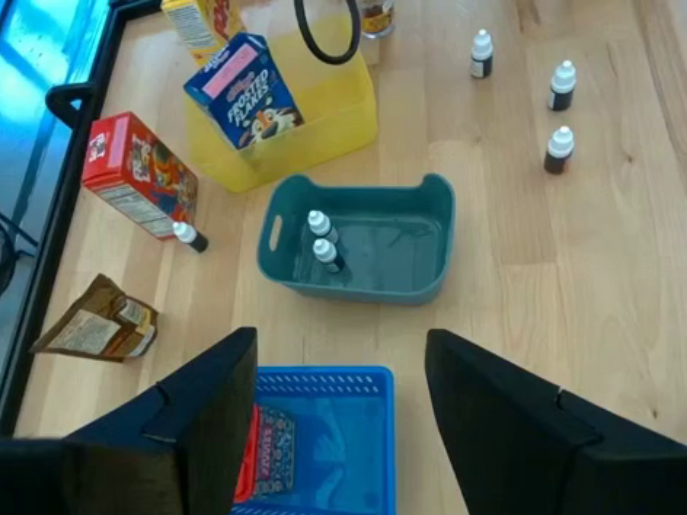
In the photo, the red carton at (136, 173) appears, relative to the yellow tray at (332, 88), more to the left.
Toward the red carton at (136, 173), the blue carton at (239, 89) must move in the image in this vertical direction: down.
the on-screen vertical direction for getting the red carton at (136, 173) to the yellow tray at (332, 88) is up
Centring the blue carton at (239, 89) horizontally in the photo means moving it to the right.
